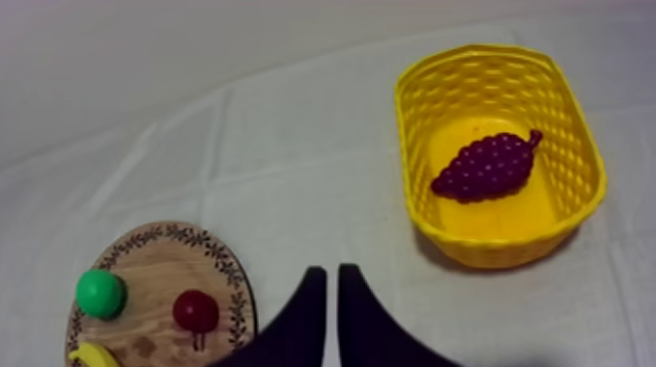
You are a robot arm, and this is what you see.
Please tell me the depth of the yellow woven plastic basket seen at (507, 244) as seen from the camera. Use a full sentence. Relative to the camera, the yellow woven plastic basket seen at (507, 244) sits at a depth of 282mm.
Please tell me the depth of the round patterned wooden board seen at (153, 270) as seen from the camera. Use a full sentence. Relative to the camera, the round patterned wooden board seen at (153, 270) sits at a depth of 479mm.
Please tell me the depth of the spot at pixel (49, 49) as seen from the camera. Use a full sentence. Relative to the camera, the spot at pixel (49, 49) sits at a depth of 539mm.
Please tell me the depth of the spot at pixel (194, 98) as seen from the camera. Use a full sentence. Relative to the camera, the spot at pixel (194, 98) sits at a depth of 630mm.
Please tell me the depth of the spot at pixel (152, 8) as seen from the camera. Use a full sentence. Relative to the camera, the spot at pixel (152, 8) sits at a depth of 516mm.
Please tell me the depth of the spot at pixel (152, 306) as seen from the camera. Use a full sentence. Relative to the camera, the spot at pixel (152, 306) sits at a depth of 453mm.
